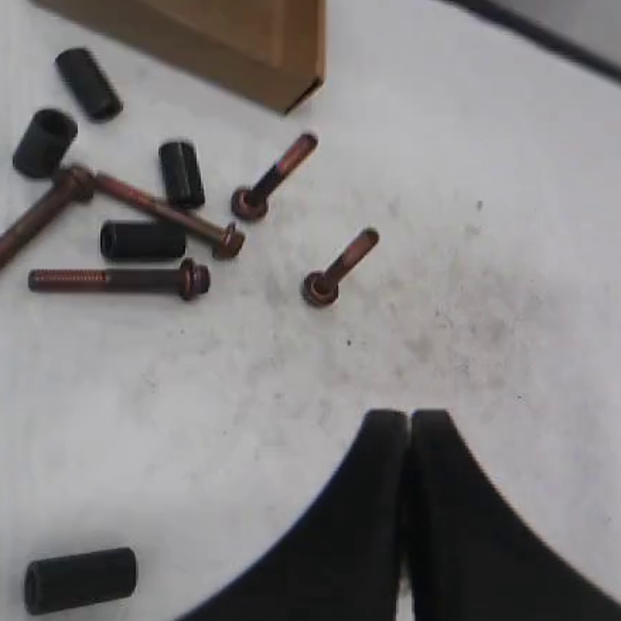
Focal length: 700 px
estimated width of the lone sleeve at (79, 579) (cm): 1.7
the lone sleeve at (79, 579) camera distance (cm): 24.0
